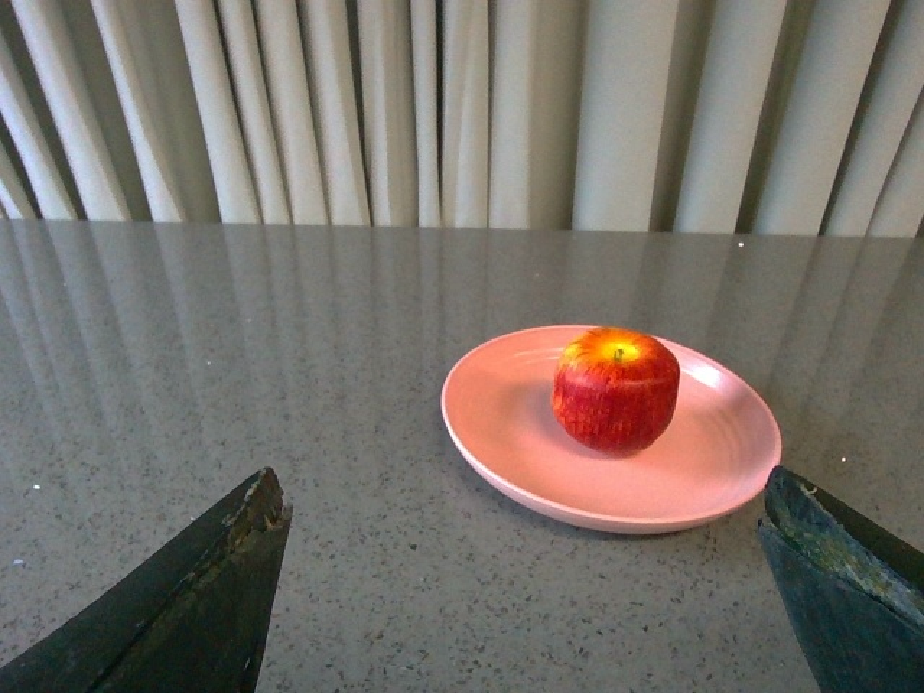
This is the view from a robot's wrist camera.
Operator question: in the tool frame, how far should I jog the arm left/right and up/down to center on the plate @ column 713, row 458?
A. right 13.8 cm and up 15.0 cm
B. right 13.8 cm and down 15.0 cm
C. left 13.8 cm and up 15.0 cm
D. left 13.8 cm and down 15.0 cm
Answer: B
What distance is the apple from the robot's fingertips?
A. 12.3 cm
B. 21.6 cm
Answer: B
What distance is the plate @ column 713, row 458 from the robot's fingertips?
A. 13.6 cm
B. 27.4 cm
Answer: B
